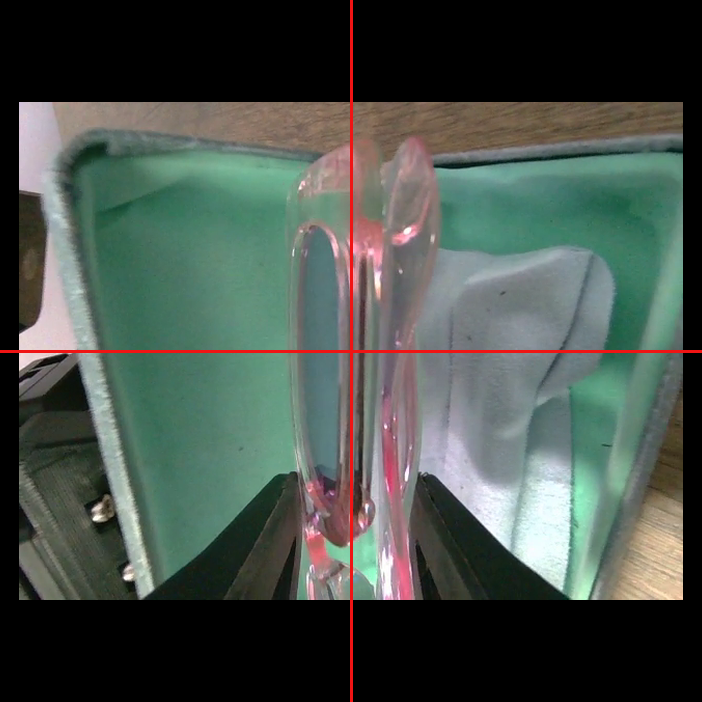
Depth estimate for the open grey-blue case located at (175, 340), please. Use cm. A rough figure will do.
8 cm, roughly.
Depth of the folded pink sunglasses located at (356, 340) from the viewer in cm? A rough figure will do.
Approximately 9 cm.
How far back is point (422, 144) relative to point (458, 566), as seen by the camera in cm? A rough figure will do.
Estimated 4 cm.
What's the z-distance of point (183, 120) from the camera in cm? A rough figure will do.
21 cm, roughly.
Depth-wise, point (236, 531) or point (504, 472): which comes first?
Point (236, 531) sits closer.
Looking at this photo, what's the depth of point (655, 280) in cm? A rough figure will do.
I'd estimate 7 cm.
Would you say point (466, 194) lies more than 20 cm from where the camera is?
No
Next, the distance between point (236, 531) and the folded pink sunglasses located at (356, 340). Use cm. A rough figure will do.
About 5 cm apart.
